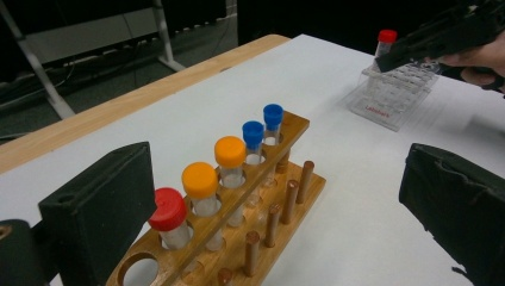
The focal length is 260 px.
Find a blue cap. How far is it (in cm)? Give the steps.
Pixel: (253, 129)
Edge pixels: (253, 120), (253, 148)
Size in pixels = 148 - 120 = 28 px
Actual size: about 2.1 cm
Depth = focal length * actual size / size in pixels = 260 * 2.1 / 28 = 19.5 cm
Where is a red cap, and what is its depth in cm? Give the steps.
Pixel: (167, 218)
Edge pixels: (164, 230), (173, 190)
Size in pixels = sqrt((173 - 164)^2 + (230 - 190)^2) = 41 px
Actual size: about 2.2 cm
Depth = focal length * actual size / size in pixels = 260 * 2.2 / 41 = 14.0 cm
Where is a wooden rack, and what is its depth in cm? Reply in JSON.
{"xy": [226, 259], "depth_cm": 22.6}
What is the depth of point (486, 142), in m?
0.37
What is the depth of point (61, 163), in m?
0.33
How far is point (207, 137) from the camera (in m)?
0.37
